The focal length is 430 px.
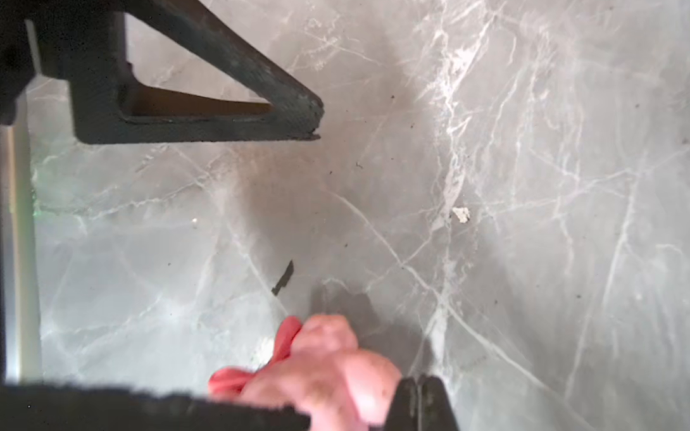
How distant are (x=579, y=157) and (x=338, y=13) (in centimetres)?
14.2

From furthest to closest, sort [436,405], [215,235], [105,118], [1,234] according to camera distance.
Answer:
[1,234] > [215,235] > [105,118] > [436,405]

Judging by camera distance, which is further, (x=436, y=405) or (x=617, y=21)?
(x=617, y=21)

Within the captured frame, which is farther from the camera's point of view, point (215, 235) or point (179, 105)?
point (215, 235)

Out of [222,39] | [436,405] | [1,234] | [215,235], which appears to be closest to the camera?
[436,405]

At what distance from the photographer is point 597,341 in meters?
0.144

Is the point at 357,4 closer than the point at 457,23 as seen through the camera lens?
No

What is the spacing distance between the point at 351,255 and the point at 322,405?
6.0 centimetres

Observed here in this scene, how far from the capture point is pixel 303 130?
0.146 m

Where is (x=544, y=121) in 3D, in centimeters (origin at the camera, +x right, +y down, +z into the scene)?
(8.5, -3.7, 16.8)

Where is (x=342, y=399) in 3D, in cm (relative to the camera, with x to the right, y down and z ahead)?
(0.1, 5.3, 14.4)

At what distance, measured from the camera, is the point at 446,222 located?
0.174m

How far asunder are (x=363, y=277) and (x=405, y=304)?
21 millimetres

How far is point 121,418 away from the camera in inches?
2.83

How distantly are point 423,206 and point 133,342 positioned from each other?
13.9cm

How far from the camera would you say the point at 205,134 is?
0.150 metres

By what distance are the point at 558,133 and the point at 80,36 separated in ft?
0.544

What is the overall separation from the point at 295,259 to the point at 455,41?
12.0 centimetres

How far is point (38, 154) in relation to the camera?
0.890 feet

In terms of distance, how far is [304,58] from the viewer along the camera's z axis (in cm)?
22.2

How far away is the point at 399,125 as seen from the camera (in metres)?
0.193

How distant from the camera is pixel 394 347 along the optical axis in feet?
0.562

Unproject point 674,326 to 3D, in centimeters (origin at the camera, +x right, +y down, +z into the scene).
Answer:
(11.4, 3.6, 13.6)
